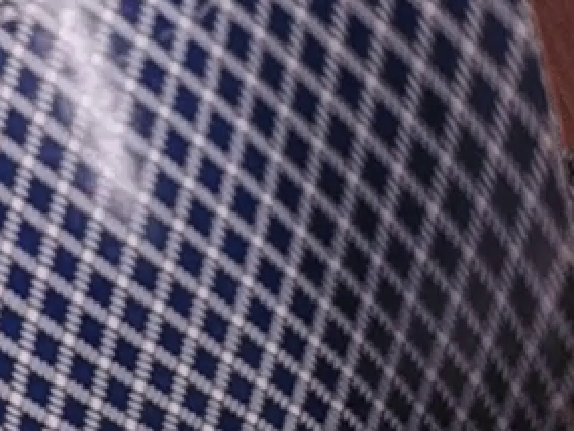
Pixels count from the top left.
**Question:** I want to know how far the spot at pixel column 354, row 132 is from the camera. Answer in centimeters. Number only.
**Answer:** 5.2

**Question:** How far into the scene is the spot at pixel column 435, row 168, counting from the camera, in centimeters? Number only.
**Answer:** 5.4

**Question:** Let me know the depth of the spot at pixel column 556, row 272. Answer in centimeters. Number only.
**Answer:** 5.5

**Question:** dist the spot at pixel column 281, row 393 to the spot at pixel column 435, row 168, in centimeters? Number only.
**Answer:** 2.3

**Question:** How far off is the spot at pixel column 281, row 393 from whoever took this picture, in centimeters? Number only.
**Answer:** 5.7

**Question:** What's the camera depth reading for the spot at pixel column 225, row 310, in centimeters? Number only.
**Answer:** 5.5

**Question:** What depth does the camera see the spot at pixel column 334, row 413 at, in centimeters? Number only.
**Answer:** 5.7

**Question:** What distance is the spot at pixel column 294, row 300 from the camera at, in centimeters? Number only.
**Answer:** 5.6

